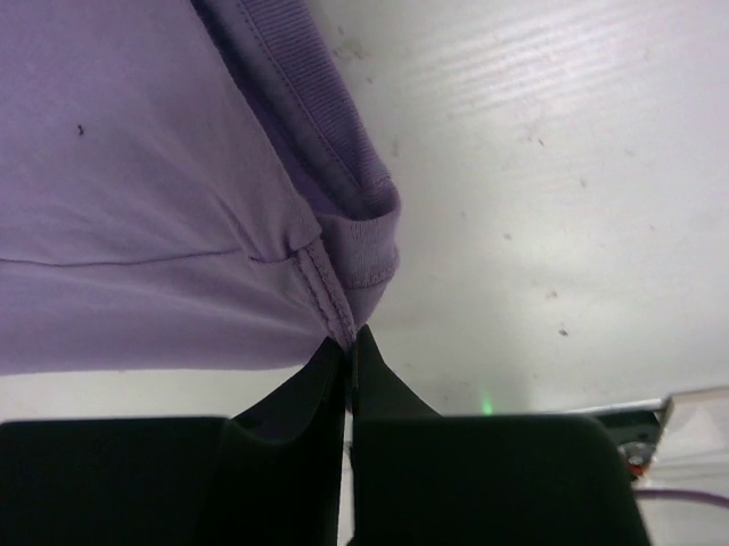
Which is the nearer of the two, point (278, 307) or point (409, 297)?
point (278, 307)

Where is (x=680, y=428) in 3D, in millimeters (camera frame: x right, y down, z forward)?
(197, 95, 278)

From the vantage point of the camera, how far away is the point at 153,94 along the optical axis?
5.14 inches

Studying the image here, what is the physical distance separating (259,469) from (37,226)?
17.0 cm

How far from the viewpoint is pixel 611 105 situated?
13.8cm

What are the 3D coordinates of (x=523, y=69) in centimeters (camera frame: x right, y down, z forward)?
(4.6, -6.1, 13.0)

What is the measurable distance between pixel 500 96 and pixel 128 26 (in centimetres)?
10.7

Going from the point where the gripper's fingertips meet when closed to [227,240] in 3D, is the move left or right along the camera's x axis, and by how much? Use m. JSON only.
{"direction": "left", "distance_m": 0.045}

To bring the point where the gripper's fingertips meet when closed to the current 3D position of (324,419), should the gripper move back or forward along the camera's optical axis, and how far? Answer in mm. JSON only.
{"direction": "back", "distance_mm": 73}

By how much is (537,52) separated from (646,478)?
1.103 ft

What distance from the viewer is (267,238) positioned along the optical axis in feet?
0.505

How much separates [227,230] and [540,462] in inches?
5.65

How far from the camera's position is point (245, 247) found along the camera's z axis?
159mm

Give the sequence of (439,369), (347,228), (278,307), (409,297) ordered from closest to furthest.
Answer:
(347,228) → (278,307) → (409,297) → (439,369)

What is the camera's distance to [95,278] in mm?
177

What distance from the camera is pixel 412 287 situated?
0.196 metres

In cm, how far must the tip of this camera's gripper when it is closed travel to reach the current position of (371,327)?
6.7

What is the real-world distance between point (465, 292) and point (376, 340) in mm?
52

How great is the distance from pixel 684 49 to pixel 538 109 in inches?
1.61

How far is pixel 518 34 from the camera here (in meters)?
0.123

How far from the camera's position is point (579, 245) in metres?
0.178

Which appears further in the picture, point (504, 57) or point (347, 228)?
point (347, 228)

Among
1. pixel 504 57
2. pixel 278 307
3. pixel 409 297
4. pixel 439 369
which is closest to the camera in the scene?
pixel 504 57

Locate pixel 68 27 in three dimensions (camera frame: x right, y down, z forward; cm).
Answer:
(-8.0, -6.7, 11.9)

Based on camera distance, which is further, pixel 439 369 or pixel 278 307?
pixel 439 369

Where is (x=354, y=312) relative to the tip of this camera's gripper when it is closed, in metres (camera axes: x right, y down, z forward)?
(0.001, -0.006, 0.015)

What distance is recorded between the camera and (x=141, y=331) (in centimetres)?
20.4
